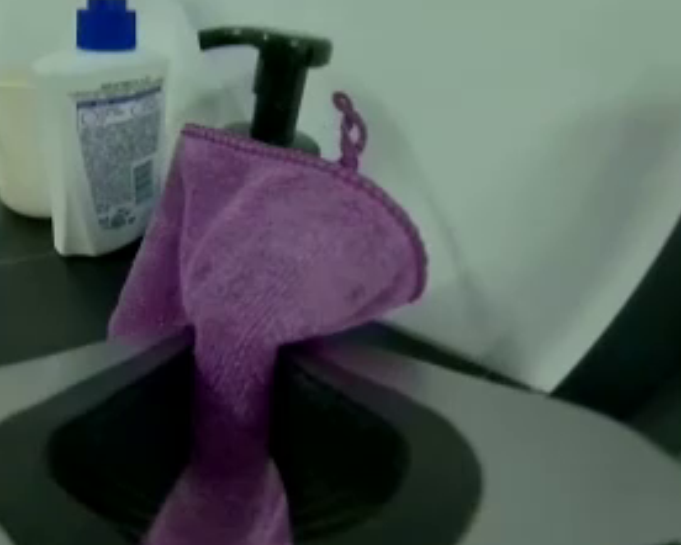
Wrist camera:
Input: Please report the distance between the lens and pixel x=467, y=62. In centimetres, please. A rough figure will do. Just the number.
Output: 14
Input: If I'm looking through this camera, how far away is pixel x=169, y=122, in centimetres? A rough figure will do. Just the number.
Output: 19
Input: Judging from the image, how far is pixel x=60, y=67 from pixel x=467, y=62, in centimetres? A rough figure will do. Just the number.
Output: 18
